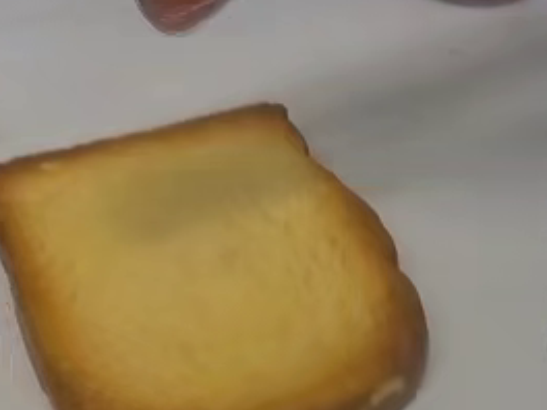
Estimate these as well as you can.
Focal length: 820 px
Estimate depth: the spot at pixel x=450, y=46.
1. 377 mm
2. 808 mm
1
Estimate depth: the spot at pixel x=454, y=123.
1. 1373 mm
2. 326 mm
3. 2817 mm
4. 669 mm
2
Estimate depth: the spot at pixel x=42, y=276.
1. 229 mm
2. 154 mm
1
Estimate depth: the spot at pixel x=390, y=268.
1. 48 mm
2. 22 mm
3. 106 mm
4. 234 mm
4
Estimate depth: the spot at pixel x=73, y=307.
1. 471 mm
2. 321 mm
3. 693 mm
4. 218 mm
4
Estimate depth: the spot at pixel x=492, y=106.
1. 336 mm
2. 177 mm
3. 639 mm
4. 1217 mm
1
